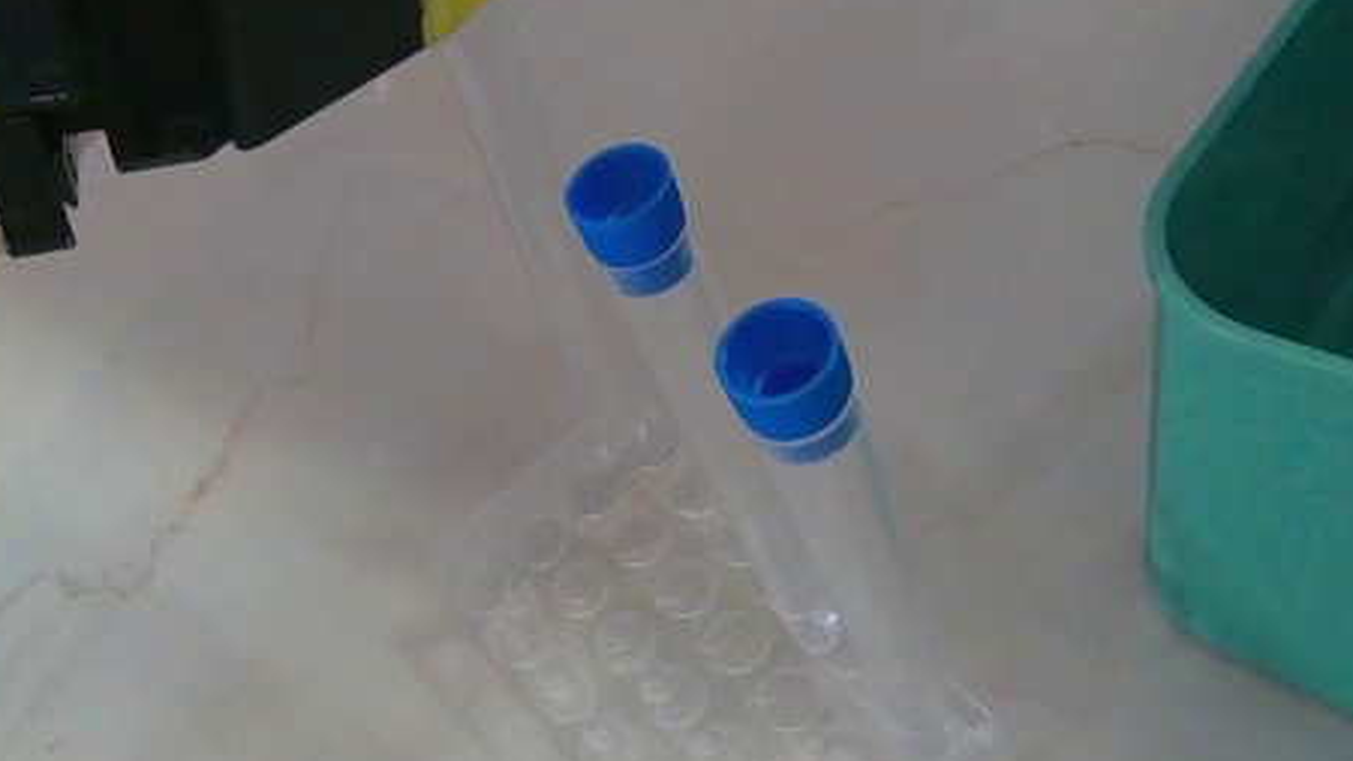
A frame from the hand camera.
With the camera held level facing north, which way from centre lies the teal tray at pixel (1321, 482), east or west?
east
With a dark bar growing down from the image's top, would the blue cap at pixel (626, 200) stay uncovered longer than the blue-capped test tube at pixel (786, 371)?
no
